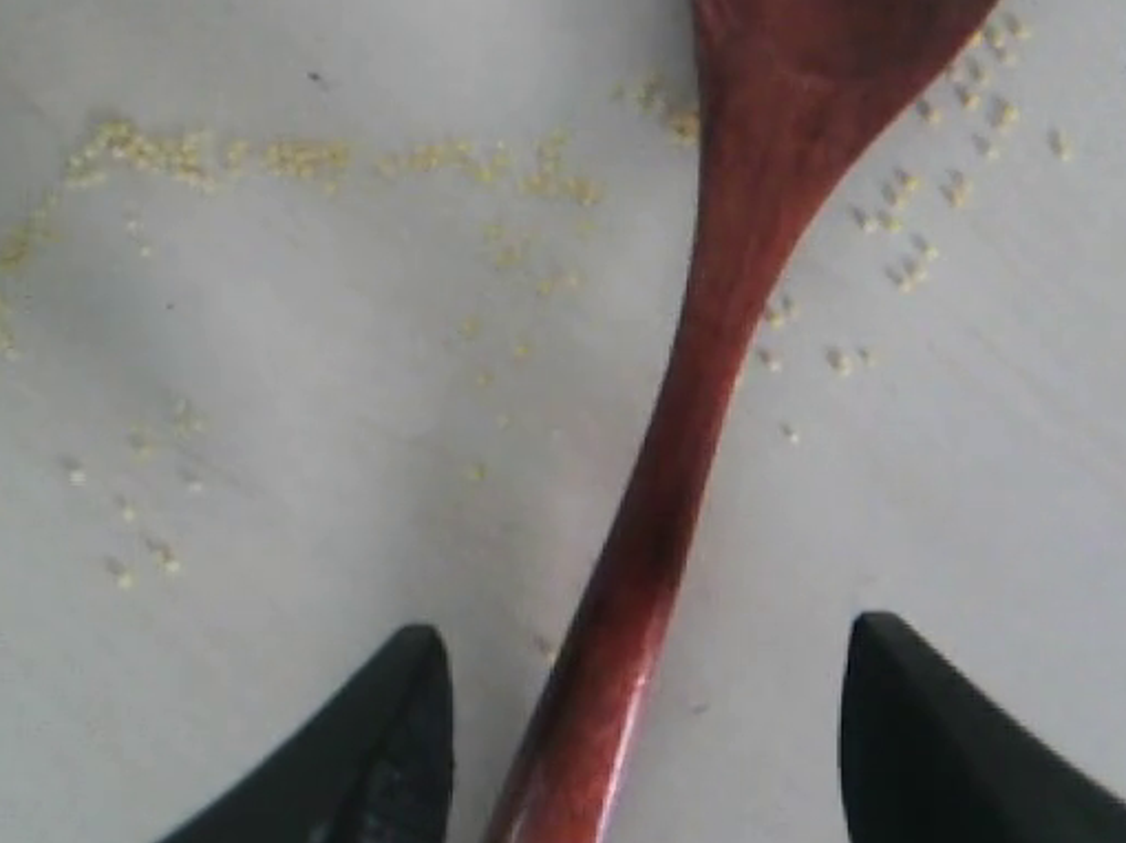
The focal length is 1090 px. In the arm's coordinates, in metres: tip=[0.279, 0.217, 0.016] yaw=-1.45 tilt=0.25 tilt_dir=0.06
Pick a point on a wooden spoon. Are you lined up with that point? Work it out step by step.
Wooden spoon: at (707, 345)
Where the gripper would land: (636, 645)
Gap right in the picture ≈ 0.009 m
Gap up in the picture ≈ 0.037 m
Picture right, in the arm's axes = (cos(yaw), sin(yaw)) = (cos(-1.45), sin(-1.45)) = (0.121, -0.993)
Picture up, in the arm's axes = (-sin(yaw), cos(yaw)) = (0.993, 0.121)
Move = gap right · picture right + gap up · picture up = 0.009 · (0.121, -0.993) + 0.037 · (0.993, 0.121) = (0.038, -0.004) m
New position = tip + move = (0.279, 0.217) + (0.038, -0.004) = (0.317, 0.213) m
Distance to move = √(0.038² + (-0.004)²) = 0.038 m
Lined up (within 0.02 m)? 0.038 ≥ 0.02, so no
